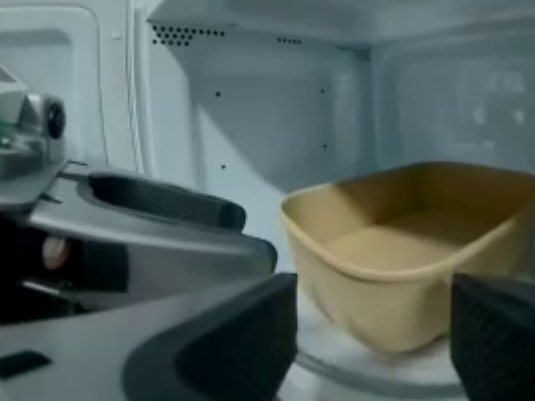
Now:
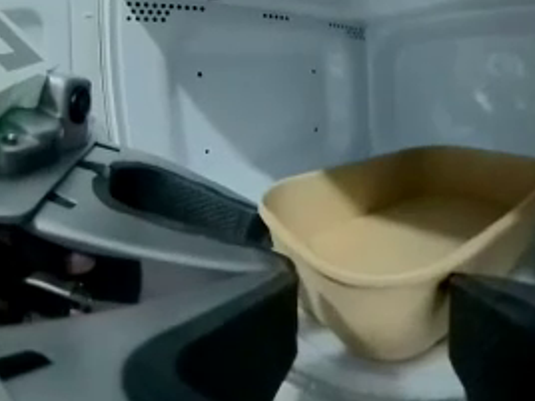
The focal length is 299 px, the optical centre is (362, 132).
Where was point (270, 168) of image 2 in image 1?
[282, 182]
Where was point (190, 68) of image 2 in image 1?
[209, 89]
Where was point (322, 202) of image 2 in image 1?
[332, 213]
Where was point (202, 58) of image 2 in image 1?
[220, 79]
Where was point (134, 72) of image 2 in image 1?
[159, 92]
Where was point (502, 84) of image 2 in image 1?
[501, 102]
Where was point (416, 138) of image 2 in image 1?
[419, 154]
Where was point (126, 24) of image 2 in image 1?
[152, 47]
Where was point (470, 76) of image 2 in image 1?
[471, 95]
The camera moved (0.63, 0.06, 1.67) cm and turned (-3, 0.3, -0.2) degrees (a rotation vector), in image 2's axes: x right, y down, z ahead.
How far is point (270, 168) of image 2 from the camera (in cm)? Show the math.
Same point in image 1: (282, 182)
Lens distortion: small
Without the rotation = (282, 182) rotated by (3, -0.3, 0.2) degrees = (281, 166)
Shift in x = 281 - 270 = 11 px
Pixels from centre = 281 - 362 = -81 px
Depth = (focal length * move right - pixels from centre * move ahead) / shift = (299 * 0.63 - (-81) * 1.67) / 11 = (188.37 - (-135.27)) / 11 = 323.64 / 11 = 29.4 cm
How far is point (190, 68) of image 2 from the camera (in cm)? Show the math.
Same point in image 1: (209, 89)
Lens distortion: too large to triangulate
Depth: about 20.7 cm
